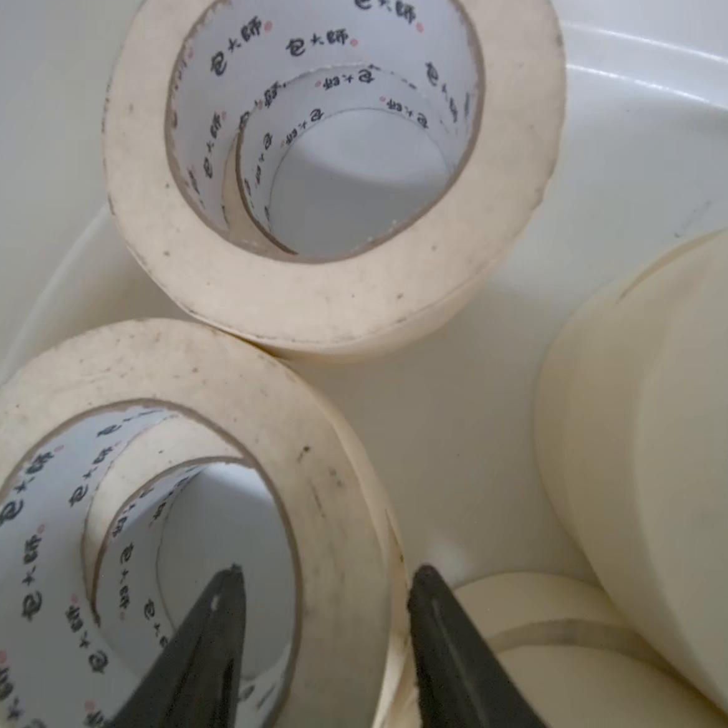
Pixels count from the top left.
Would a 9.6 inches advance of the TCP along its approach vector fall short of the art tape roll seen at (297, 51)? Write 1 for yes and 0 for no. 0
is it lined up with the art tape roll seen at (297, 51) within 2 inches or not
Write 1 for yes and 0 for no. 0
